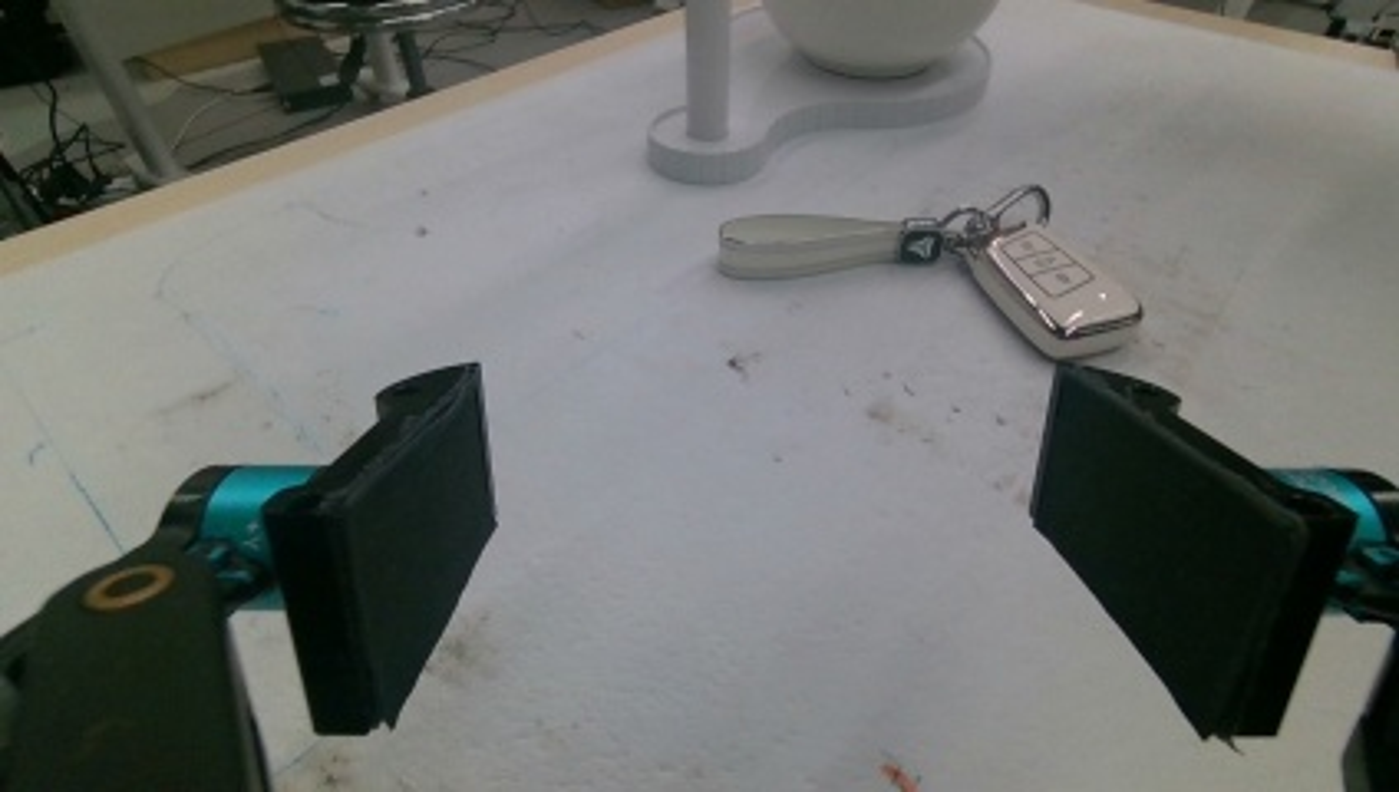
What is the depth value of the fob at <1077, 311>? I'd say 9.7 in.
